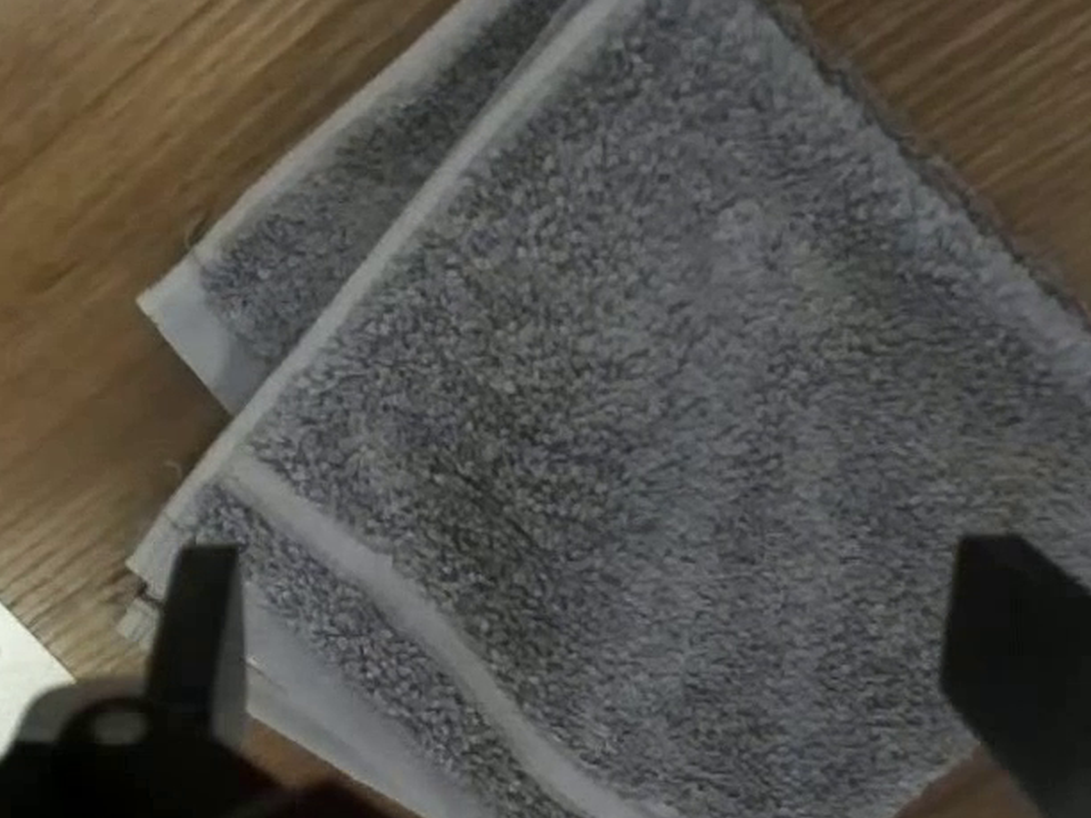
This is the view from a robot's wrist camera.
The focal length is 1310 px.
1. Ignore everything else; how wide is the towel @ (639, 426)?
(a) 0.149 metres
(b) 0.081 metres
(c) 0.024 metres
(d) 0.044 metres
a
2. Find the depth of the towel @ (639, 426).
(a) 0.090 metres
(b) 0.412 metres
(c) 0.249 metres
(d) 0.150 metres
c
